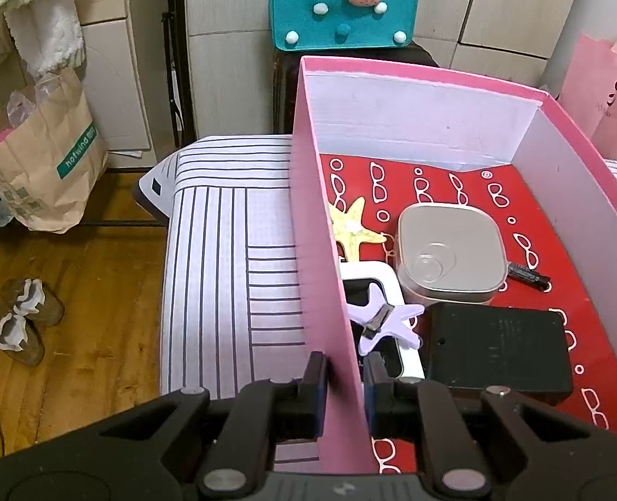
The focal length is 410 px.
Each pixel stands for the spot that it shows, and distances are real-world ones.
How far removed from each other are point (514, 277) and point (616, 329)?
86 mm

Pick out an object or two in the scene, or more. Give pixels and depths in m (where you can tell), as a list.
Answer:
- lilac star clip (385,320): 0.221 m
- pink box (320,257)
- beige square tin (451,252): 0.255 m
- black marker (527,275): 0.259 m
- black case (497,347): 0.218 m
- yellow starfish (353,225): 0.285 m

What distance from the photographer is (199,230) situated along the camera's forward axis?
299 millimetres

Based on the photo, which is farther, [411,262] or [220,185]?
[220,185]

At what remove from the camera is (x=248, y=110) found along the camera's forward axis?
3.569 ft

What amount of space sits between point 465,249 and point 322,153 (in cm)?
13.6

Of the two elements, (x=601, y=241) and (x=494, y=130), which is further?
(x=494, y=130)

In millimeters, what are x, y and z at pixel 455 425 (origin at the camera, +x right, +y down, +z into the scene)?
(29, 35, 72)

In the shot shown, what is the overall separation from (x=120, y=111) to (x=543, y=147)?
3.882ft

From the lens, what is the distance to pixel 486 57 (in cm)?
103.6

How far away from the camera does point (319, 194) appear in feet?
0.593

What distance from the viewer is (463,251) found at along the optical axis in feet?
0.837

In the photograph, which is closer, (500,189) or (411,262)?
(411,262)

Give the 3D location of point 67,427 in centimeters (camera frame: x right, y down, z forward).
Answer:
(-59.0, 41.4, 78.6)

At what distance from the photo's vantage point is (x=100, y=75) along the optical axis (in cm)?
100.7

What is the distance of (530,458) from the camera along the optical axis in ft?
0.185

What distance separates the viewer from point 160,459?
0.061 meters

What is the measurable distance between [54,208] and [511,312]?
3.310ft
